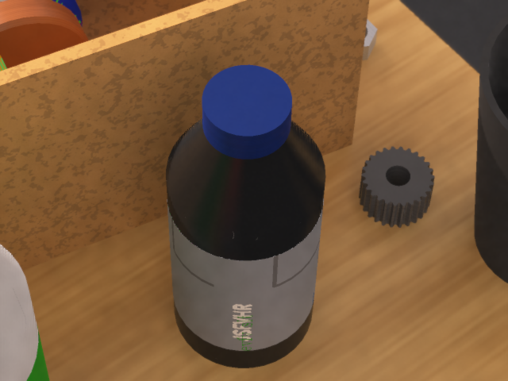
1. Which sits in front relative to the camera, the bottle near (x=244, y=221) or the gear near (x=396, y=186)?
The bottle.
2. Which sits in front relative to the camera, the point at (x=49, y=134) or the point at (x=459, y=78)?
The point at (x=49, y=134).
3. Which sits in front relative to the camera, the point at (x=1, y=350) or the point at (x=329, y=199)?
The point at (x=1, y=350).
